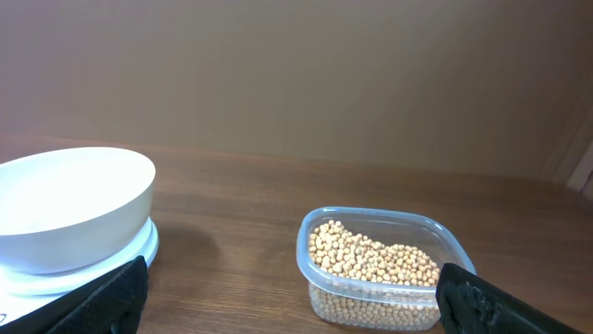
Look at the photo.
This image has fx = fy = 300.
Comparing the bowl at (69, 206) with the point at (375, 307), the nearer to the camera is the point at (375, 307).
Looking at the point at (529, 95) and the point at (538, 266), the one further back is the point at (529, 95).
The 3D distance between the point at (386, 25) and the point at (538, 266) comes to 42.7 centimeters.
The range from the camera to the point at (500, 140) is 59.6 centimeters.
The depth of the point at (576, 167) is 60.5 centimeters.
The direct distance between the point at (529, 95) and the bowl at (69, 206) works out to 75.6 centimeters.
